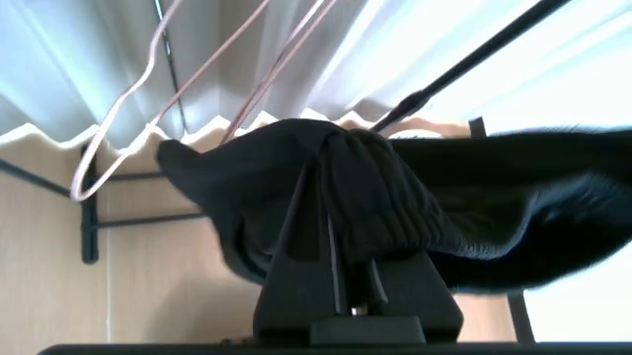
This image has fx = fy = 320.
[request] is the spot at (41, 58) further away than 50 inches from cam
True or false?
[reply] False.
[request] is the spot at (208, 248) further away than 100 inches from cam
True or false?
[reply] False.
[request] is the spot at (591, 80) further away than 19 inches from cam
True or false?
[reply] True.
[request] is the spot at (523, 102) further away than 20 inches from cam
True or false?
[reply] True.
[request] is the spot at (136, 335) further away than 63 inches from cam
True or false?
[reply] False.
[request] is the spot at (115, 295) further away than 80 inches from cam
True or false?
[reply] False.
